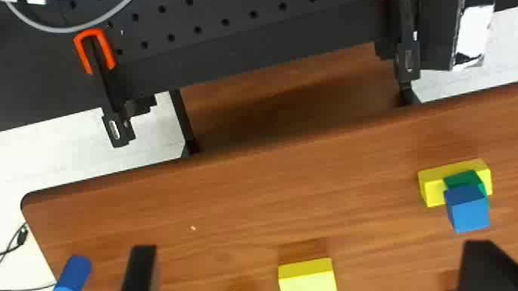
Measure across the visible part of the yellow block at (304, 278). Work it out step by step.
Real size ≈ 6.0 cm
Edges: (279, 283), (333, 274)
Size in pixels = √((333 - 279)² + (283 - 274)²) = 55 px
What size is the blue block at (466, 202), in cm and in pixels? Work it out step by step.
Real size ≈ 4.3 cm
Edges: (463, 185), (472, 231)
Size in pixels = √((472 - 463)² + (231 - 185)²) = 47 px
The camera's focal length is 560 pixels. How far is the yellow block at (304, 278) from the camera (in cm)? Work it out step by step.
Depth = focal length × real size / size in pixels = 560 × 6.0 / 55 = 61.1 cm
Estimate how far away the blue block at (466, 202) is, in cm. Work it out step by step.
Depth = focal length × real size / size in pixels = 560 × 4.3 / 47 = 51.2 cm
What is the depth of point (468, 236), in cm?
59.4
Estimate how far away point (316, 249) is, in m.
0.618
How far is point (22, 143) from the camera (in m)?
1.386
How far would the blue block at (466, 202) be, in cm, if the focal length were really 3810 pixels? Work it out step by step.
Depth = focal length × real size / size in pixels = 3810 × 4.3 / 47 = 348.6 cm
